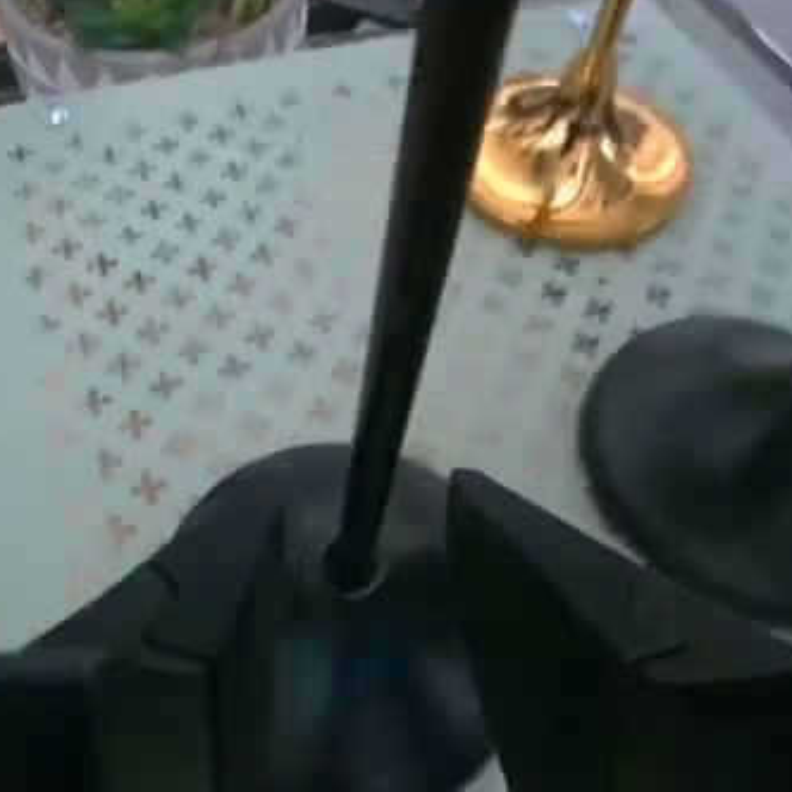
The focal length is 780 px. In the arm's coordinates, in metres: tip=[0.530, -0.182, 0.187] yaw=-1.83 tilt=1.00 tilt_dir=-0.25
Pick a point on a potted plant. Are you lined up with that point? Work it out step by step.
Potted plant: at (127, 5)
Going straight down, the gripper lands at: (369, 497)
Gap right in the image: about -0.073 m
Gap up in the image: about 0.229 m
Image right, in the arm's axes = (cos(yaw), sin(yaw)) = (cos(-1.83), sin(-1.83)) = (-0.256, -0.967)
Image up, in the arm's axes = (-sin(yaw), cos(yaw)) = (0.967, -0.256)
Move = gap right * image right + gap up * image up = -0.073 * (-0.256, -0.967) + 0.229 * (0.967, -0.256) = (0.240, 0.012) m
Goal = tip + move = (0.530, -0.182) + (0.240, 0.012) = (0.770, -0.170) m
Length of the move = sqrt(0.240^2 + 0.012^2) = 0.240 m
Lined up (within 0.02 m)? 0.240 >= 0.02, so no
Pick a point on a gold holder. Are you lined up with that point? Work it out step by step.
Gold holder: at (583, 168)
Going straight down, the gripper lands at: (369, 497)
Gap right in the image: about 0.062 m
Gap up in the image: about 0.106 m
Image right, in the arm's axes = (cos(yaw), sin(yaw)) = (cos(-1.83), sin(-1.83)) = (-0.256, -0.967)
Image up, in the arm's axes = (-sin(yaw), cos(yaw)) = (0.967, -0.256)
Move = gap right * image right + gap up * image up = 0.062 * (-0.256, -0.967) + 0.106 * (0.967, -0.256) = (0.087, -0.087) m
Goal = tip + move = (0.530, -0.182) + (0.087, -0.087) = (0.617, -0.269) m
Length of the move = sqrt(0.087^2 + (-0.087)^2) = 0.123 m
Lined up (within 0.02 m)? 0.123 >= 0.02, so no
